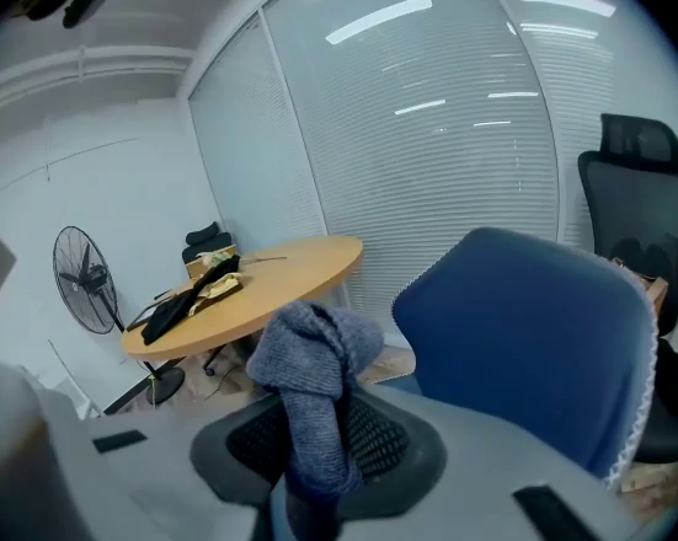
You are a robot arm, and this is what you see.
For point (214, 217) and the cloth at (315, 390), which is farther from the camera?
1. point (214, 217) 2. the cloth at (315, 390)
1
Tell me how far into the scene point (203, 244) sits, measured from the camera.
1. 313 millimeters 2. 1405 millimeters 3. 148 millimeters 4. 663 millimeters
2
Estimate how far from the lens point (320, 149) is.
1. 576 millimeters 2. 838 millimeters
2
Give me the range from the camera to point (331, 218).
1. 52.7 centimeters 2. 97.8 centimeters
2
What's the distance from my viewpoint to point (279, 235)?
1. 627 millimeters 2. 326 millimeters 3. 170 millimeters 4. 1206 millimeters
4
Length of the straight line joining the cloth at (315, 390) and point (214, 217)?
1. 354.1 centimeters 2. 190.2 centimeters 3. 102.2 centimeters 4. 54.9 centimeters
2
